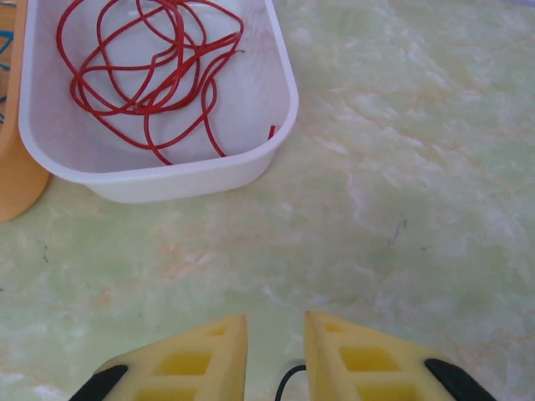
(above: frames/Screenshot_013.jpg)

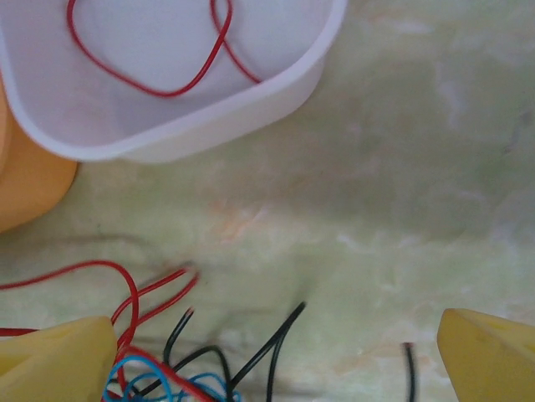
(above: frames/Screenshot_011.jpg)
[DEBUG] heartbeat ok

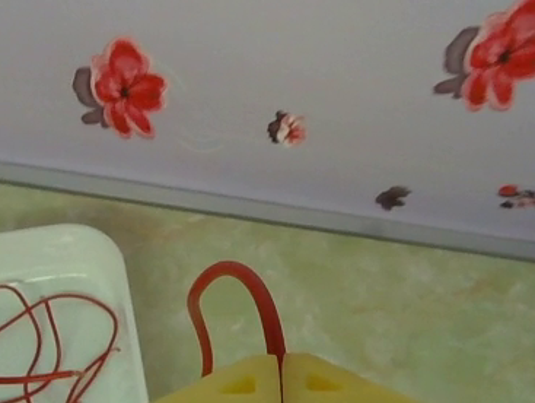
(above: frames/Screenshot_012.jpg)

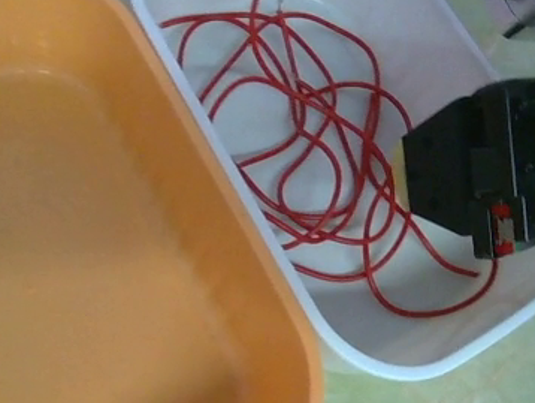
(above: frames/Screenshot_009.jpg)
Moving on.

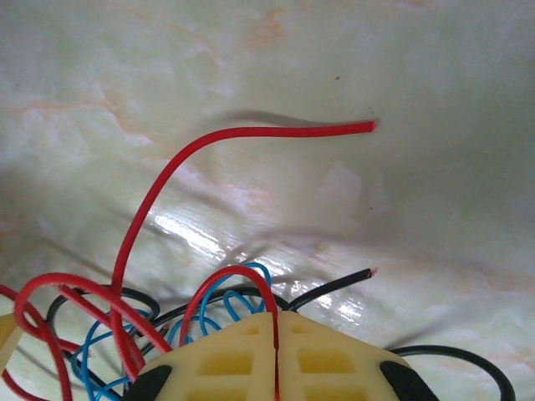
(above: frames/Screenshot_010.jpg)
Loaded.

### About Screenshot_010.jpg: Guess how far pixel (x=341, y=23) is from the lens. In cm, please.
Depth: 9.9 cm.

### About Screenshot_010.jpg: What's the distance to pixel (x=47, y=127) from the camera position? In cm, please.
Close to 13.1 cm.

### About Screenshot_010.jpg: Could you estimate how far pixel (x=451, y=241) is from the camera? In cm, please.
About 11.0 cm from the camera.

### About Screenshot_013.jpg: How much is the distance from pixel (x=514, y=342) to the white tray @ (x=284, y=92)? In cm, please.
My estimate is 23.2 cm.

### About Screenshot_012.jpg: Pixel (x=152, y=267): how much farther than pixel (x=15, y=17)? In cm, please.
Looks like 7.6 cm.

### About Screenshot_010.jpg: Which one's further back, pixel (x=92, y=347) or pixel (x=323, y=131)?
Pixel (x=92, y=347) is farther.

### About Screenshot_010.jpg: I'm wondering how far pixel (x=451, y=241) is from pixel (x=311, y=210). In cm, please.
My estimate is 4.9 cm.

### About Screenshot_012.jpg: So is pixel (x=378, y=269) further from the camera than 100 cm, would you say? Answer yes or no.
No.

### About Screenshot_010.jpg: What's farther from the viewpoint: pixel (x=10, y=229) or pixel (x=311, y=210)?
Pixel (x=10, y=229) is the more distant one.

